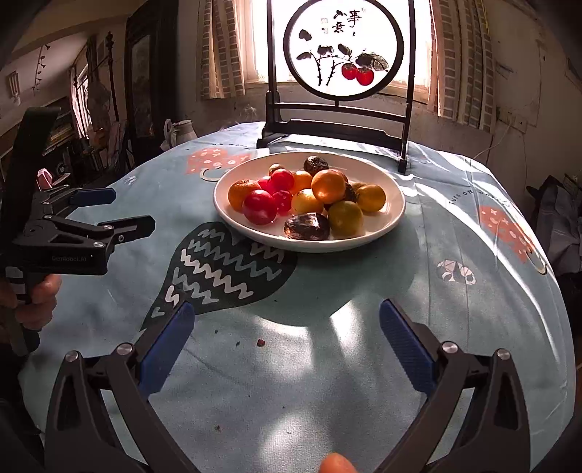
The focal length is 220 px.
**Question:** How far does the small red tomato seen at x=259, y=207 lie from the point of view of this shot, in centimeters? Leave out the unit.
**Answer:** 24.4

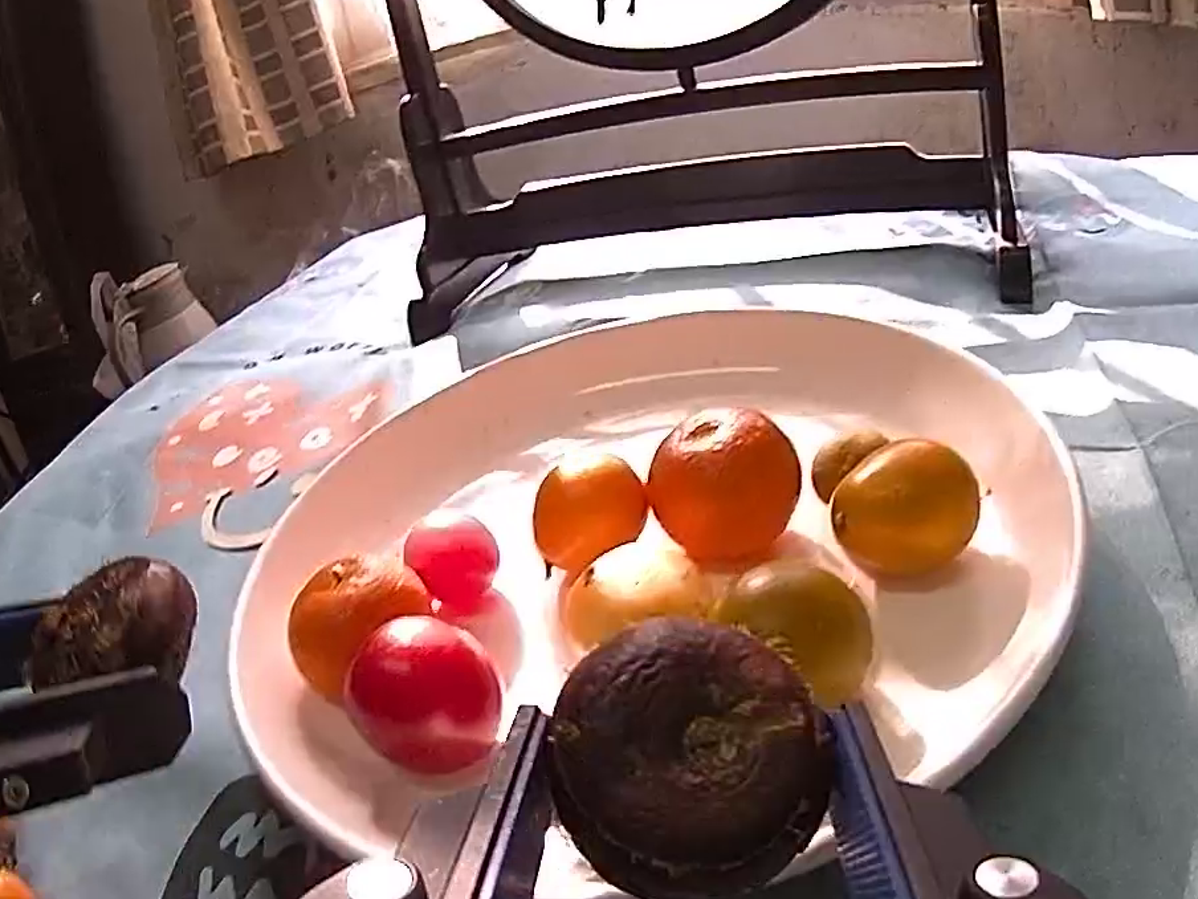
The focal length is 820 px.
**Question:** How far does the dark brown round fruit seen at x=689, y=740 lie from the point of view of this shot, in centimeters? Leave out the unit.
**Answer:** 10.8

